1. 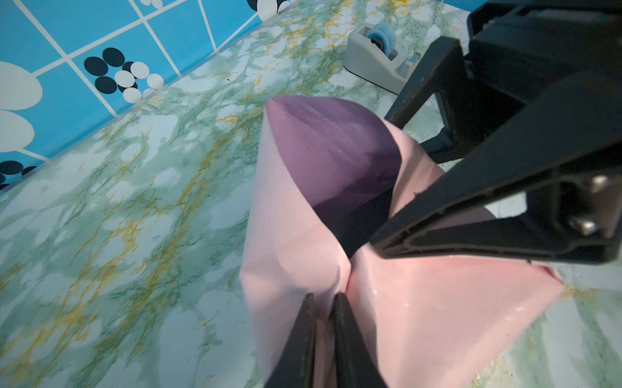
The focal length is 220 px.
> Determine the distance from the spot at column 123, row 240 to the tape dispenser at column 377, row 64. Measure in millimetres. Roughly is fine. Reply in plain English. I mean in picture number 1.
The distance of the spot at column 123, row 240 from the tape dispenser at column 377, row 64 is about 390 mm.
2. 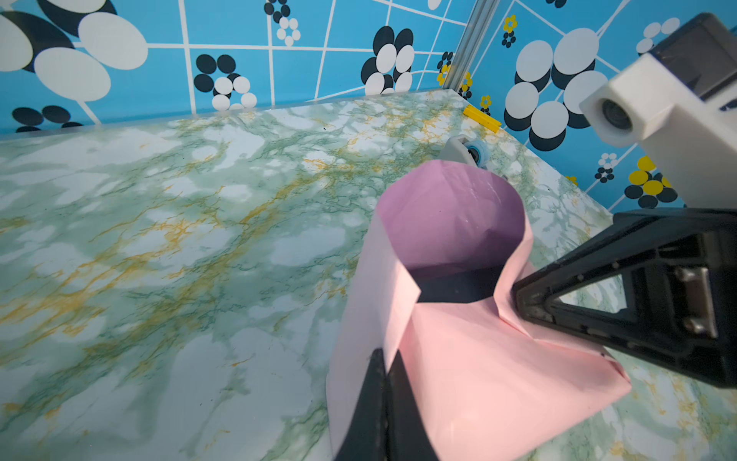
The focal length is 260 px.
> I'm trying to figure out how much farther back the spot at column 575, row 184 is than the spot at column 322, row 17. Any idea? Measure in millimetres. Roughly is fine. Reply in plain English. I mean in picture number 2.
Seen from the camera, the spot at column 575, row 184 lies further off than the spot at column 322, row 17 by about 136 mm.
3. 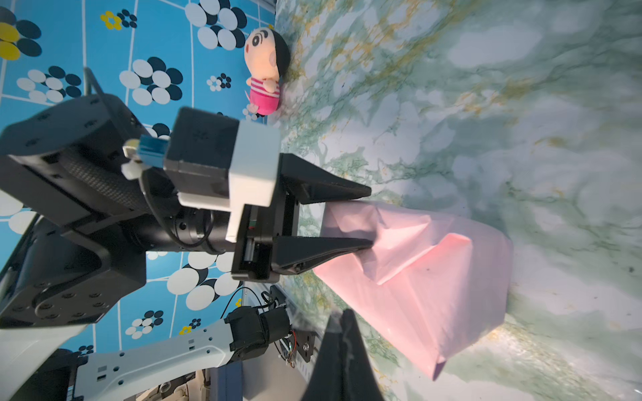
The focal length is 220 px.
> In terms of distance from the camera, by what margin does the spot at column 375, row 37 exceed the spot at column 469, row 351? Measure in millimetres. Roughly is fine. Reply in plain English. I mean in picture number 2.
With the spot at column 469, row 351 set to zero depth, the spot at column 375, row 37 sits at 412 mm.
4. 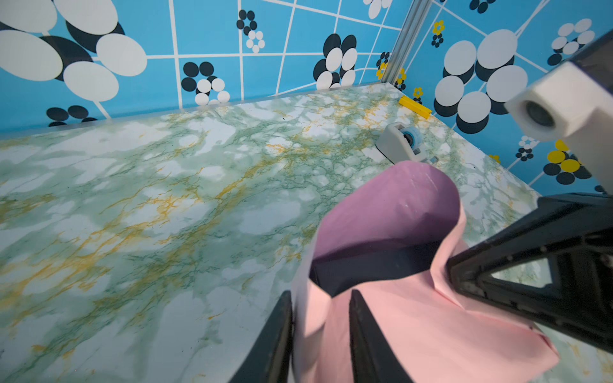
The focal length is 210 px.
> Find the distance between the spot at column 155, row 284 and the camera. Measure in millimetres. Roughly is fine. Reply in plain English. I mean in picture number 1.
From the lens, the spot at column 155, row 284 is about 226 mm away.
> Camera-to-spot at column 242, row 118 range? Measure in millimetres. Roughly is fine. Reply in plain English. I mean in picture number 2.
The distance between the lens and the spot at column 242, row 118 is 389 mm.
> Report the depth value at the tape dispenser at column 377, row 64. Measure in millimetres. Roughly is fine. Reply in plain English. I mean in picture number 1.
The distance between the camera and the tape dispenser at column 377, row 64 comes out to 324 mm.
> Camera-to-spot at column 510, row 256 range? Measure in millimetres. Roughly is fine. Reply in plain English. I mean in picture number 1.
The distance from the camera to the spot at column 510, row 256 is 84 mm.
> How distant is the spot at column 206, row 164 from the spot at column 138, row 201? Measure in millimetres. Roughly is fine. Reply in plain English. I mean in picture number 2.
Going straight from the spot at column 138, row 201 to the spot at column 206, row 164 covers 78 mm.
